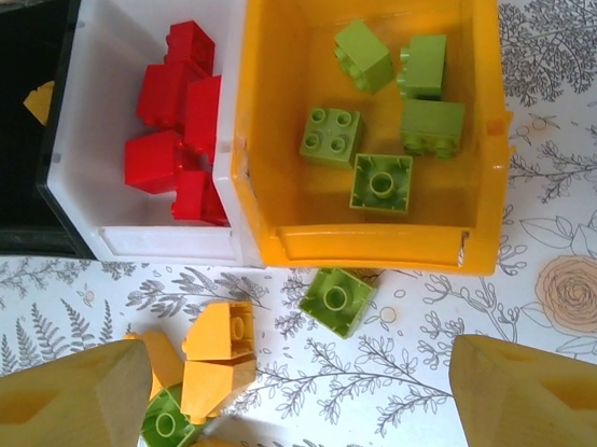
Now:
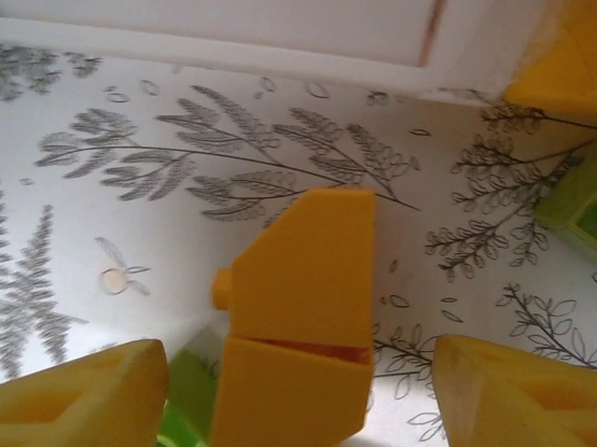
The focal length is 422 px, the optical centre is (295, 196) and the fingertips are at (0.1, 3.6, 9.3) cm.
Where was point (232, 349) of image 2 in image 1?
[188, 365]
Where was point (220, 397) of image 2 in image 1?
[184, 385]
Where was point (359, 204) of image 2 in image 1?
[224, 307]
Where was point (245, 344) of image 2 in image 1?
[192, 363]
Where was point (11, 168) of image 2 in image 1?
[115, 308]
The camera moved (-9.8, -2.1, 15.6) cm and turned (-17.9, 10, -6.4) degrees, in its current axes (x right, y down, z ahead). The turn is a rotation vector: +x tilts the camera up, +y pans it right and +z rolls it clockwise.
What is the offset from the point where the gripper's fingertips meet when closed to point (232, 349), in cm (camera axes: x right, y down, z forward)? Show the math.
Same point in image 1: (188, 365)
Lens distortion: small
With the camera's turn undone = (188, 365) rotated by (17.9, -10, 6.4) degrees = (104, 214)
Parallax in y = 214 - 349 = -135 px
Pixels from centre = 214 - 196 = 18 px
Depth = (focal length · move down - pixels from centre · move ahead) / parallax = (422 · (-2.1) - 18 · 15.6) / (-135) = (-886.2 - 280.8) / (-135) = -1167 / (-135) = 8.6 cm
Right of the camera = (x - centre x) · depth / focal length = (232 - 295) · 8.6 / 422 = -1.3 cm
Down from the camera = (y - centre y) · depth / focal length = (349 - 196) · 8.6 / 422 = 3.1 cm
Offset = (right, down, depth) - fingertips = (-1.3, 3.1, 8.6) - (0.1, 3.6, 9.3) = (-1.4, -0.5, -0.7) cm
Is that point where the fingertips would close? yes
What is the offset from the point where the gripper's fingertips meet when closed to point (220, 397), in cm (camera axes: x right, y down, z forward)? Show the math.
Same point in image 1: (184, 385)
Lens distortion: small
With the camera's turn undone = (184, 385) rotated by (17.9, -10, 6.4) degrees = (100, 232)
Parallax in y = 232 - 397 = -165 px
Pixels from centre = 232 - 196 = 36 px
Depth = (focal length · move down - pixels from centre · move ahead) / parallax = (422 · (-2.1) - 36 · 15.6) / (-165) = (-886.2 - 561.6) / (-165) = -1447.8 / (-165) = 8.8 cm
Right of the camera = (x - centre x) · depth / focal length = (220 - 295) · 8.8 / 422 = -1.6 cm
Down from the camera = (y - centre y) · depth / focal length = (397 - 196) · 8.8 / 422 = 4.2 cm
Offset = (right, down, depth) - fingertips = (-1.6, 4.2, 8.8) - (0.1, 3.6, 9.3) = (-1.7, 0.6, -0.5) cm
Is that point where the fingertips would close? yes
